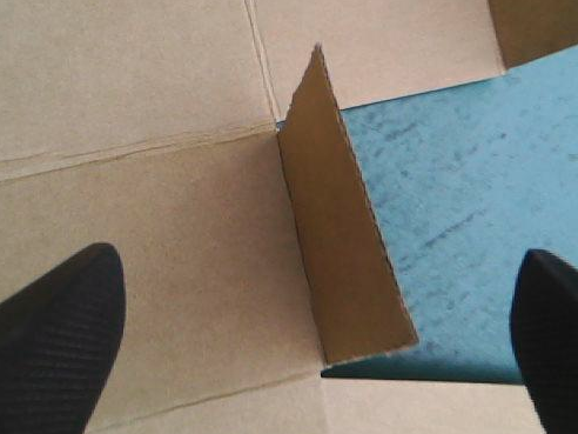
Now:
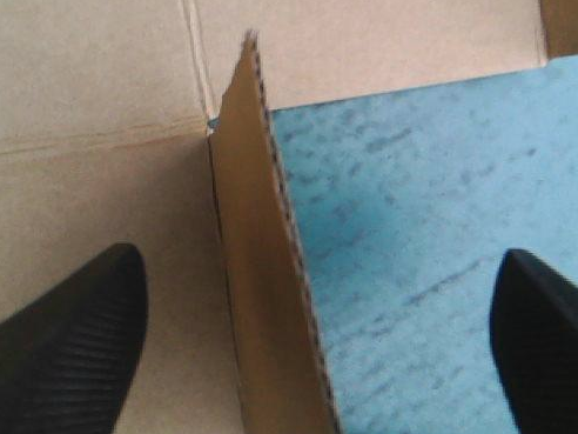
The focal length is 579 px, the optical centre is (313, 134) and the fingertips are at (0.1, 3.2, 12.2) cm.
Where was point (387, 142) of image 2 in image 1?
[399, 133]
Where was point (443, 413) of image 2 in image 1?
[456, 327]
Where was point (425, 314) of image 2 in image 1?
[437, 254]
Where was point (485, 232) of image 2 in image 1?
[475, 193]
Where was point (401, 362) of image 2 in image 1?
[422, 290]
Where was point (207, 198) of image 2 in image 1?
[278, 175]
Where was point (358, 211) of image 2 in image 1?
[383, 182]
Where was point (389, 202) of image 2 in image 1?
[404, 175]
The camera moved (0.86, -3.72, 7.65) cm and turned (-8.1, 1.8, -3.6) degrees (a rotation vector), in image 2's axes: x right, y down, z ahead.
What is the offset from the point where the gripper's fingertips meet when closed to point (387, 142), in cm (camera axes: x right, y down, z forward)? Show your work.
Same point in image 1: (399, 133)
Lens distortion: small
Without the rotation = (399, 133) rotated by (8.1, -1.8, 3.6) degrees = (384, 56)
Disparity in y = 56 − 142 = -86 px
Pixels from centre = 56 − 134 = -78 px
Depth = (focal length × move down − pixels from centre × move ahead) ÷ disparity = (579 × (-3.72) − (-78) × 7.65) ÷ (-86) = (-2153.88 − (-596.7)) ÷ (-86) = -1557.18 ÷ (-86) = 18.1 cm
Right of the camera = (x − centre x) × depth ÷ focal length = (387 − 313) × 18.1 ÷ 579 = 2.3 cm
Down from the camera = (y − centre y) × depth ÷ focal length = (142 − 134) × 18.1 ÷ 579 = 0.3 cm
Offset = (right, down, depth) − fingertips = (2.3, 0.3, 18.1) − (0.1, 3.2, 12.2) = (2.2, -2.9, 5.9) cm
Between the fingers? no
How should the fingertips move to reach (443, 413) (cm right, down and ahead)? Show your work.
Same point in image 1: (456, 327)
Lens distortion: small
Without the rotation = (456, 327) rotated by (8.1, -1.8, 3.6) degrees = (423, 246)
Disparity in y = 246 − 413 = -167 px
Pixels from centre = 246 − 134 = 112 px
Depth = (focal length × move down − pixels from centre × move ahead) ÷ disparity = (579 × (-3.72) − 112 × 7.65) ÷ (-167) = (-2153.88 − 856.8) ÷ (-167) = -3010.68 ÷ (-167) = 18.0 cm
Right of the camera = (x − centre x) × depth ÷ focal length = (443 − 313) × 18.0 ÷ 579 = 4.0 cm
Down from the camera = (y − centre y) × depth ÷ focal length = (413 − 134) × 18.0 ÷ 579 = 8.7 cm
Offset = (right, down, depth) − fingertips = (4.0, 8.7, 18.0) − (0.1, 3.2, 12.2) = (3.9, 5.5, 5.8) cm
Between the fingers? no
